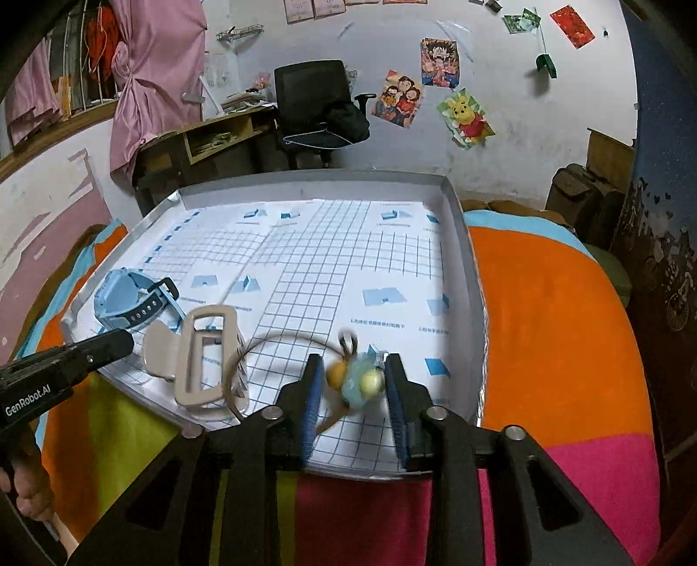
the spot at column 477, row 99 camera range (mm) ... 1259
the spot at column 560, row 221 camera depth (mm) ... 334
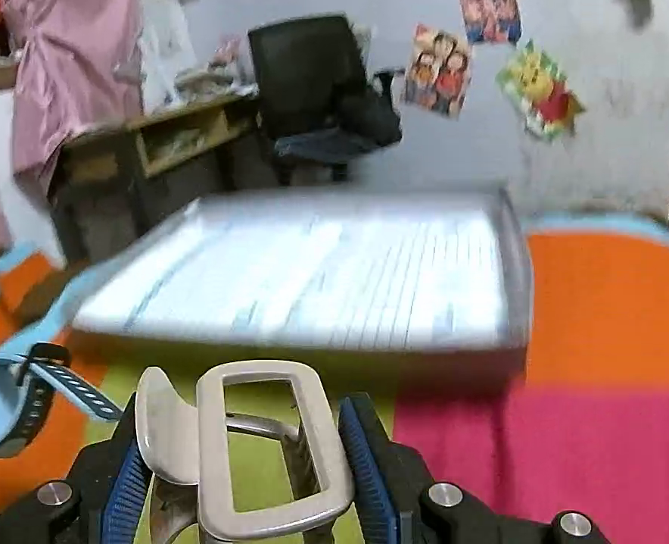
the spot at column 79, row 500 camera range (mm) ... 64
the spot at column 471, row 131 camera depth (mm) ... 1924
